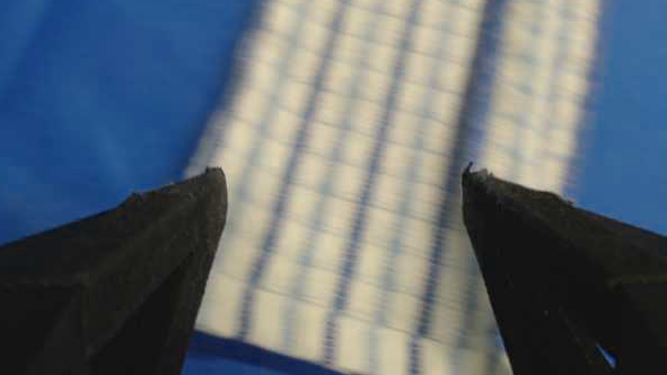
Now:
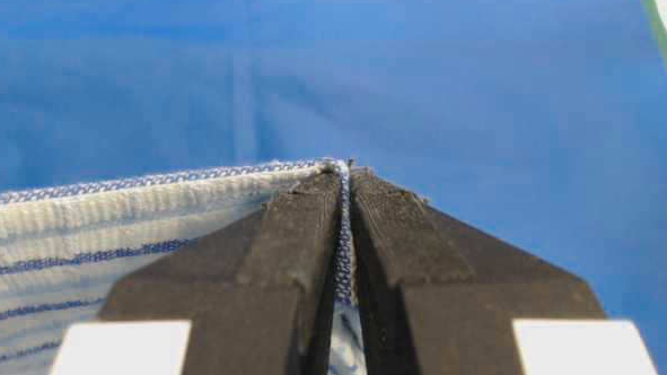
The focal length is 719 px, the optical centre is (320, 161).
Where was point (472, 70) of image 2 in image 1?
out of view
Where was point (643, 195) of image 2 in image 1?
out of view
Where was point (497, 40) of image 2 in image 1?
out of view
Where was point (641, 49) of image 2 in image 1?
out of view
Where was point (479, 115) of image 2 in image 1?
out of view
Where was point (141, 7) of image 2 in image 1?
out of view
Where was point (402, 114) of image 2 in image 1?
out of view
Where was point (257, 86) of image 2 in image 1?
out of view
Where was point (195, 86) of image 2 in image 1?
out of view
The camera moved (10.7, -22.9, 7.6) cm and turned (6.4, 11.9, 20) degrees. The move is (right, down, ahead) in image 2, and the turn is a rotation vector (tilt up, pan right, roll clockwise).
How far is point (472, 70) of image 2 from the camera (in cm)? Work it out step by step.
Match in image 1: out of view, so can't triangulate
Estimated depth ≈ 39.2 cm
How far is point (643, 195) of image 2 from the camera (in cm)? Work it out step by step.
Match in image 1: out of view, so can't triangulate
Estimated depth ≈ 36.7 cm
